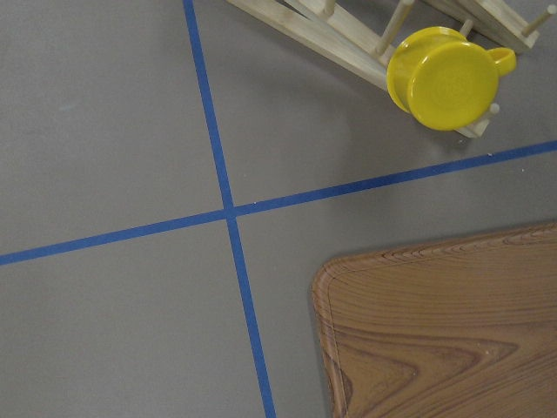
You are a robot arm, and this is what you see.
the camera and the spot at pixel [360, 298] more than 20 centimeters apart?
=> yep
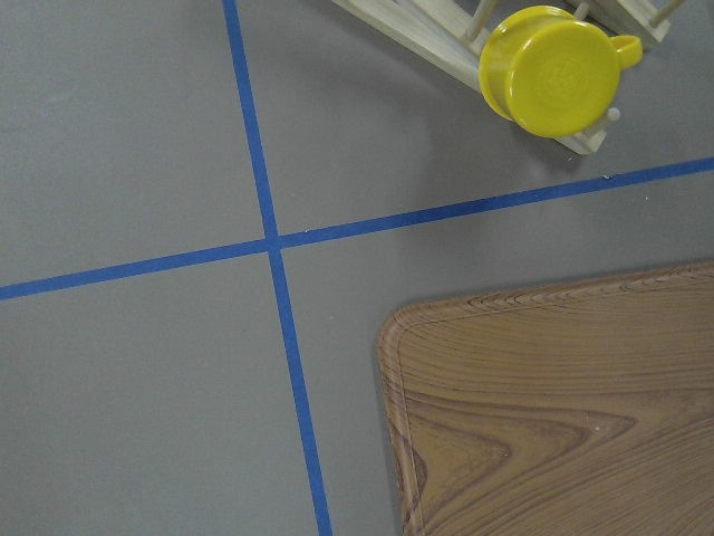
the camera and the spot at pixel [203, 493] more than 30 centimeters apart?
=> yep
